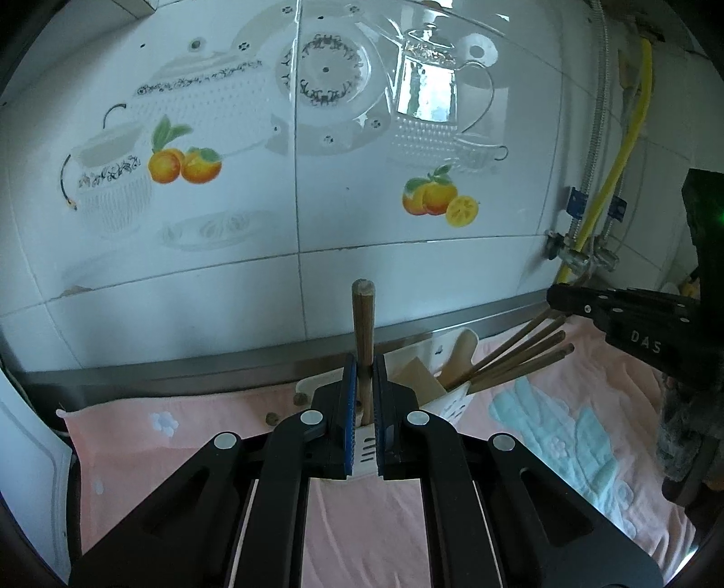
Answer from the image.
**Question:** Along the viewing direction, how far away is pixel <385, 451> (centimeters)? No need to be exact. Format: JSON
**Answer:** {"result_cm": 7}

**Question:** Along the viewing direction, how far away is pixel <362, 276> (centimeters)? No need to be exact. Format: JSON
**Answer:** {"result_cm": 29}

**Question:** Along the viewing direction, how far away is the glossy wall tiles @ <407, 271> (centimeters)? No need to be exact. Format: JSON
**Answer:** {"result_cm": 31}

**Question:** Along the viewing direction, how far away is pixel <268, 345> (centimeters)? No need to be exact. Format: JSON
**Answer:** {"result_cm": 30}

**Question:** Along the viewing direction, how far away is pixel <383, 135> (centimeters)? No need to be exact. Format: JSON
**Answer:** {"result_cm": 22}

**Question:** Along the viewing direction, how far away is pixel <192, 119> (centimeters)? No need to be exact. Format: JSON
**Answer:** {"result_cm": 15}

